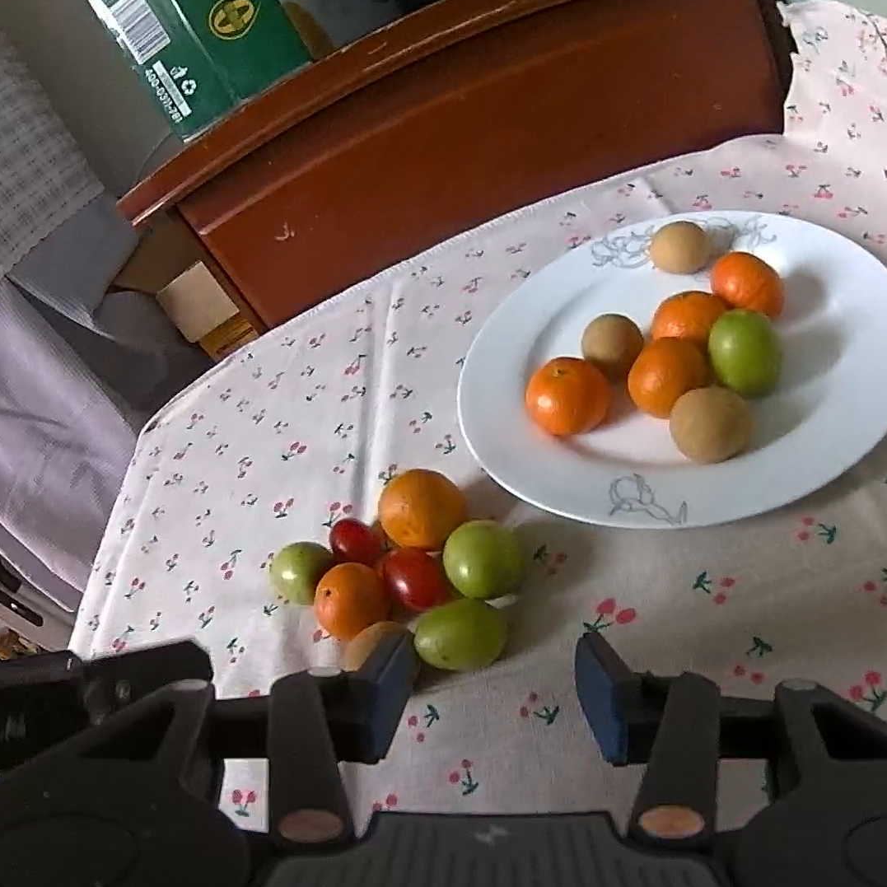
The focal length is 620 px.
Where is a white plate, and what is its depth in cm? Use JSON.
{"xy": [848, 328], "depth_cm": 21.6}
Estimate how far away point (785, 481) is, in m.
0.184
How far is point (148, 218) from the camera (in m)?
0.360
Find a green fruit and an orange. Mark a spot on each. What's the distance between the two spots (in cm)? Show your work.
Green fruit: pixel (459, 637), depth: about 19.3 cm
Orange: pixel (569, 394), depth: about 23.3 cm
Gap in the image plane: about 9.4 cm
Depth gap = 23.3 - 19.3 = 4.0 cm
Distance = sqrt(gap in the image plane^2 + depth gap^2) = sqrt(9.4^2 + 4.0^2) = 10.2 cm
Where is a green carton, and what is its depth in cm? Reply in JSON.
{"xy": [207, 35], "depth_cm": 26.9}
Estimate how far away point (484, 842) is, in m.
0.054
